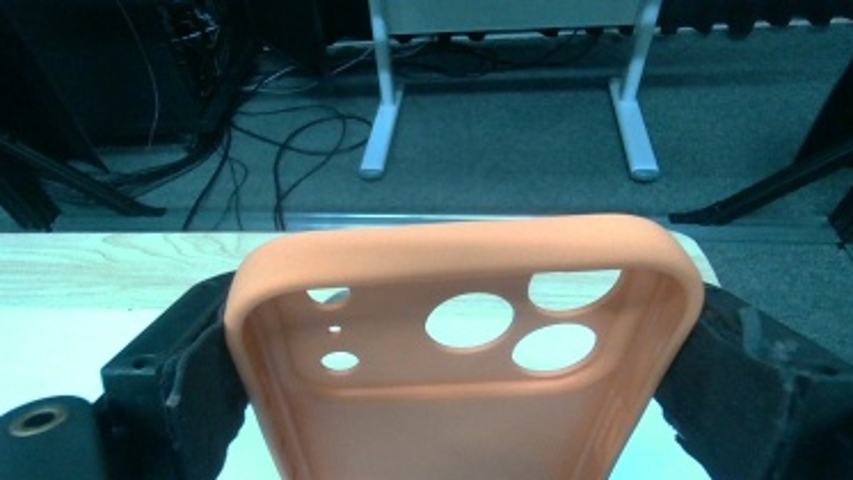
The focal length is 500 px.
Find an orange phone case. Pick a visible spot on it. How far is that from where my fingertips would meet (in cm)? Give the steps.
Where the fingertips would meet: pixel (438, 302), depth ≈ 11.2 cm
Orange phone case: pixel (444, 449), depth ≈ 10.1 cm
Forward = object depth − fingertip depth = 10.1 − 11.2 = -1.1 cm
Right of the fingertips ≈ 0.0 cm
Down from the fingertips ≈ 2.9 cm
Distance = √(forward² + right² + down²) = √((-1.1)² + 0.0² + 2.9²) = 3.1 cm
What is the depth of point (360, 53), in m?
1.889
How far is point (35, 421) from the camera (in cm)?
6.3
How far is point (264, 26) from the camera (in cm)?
177.8
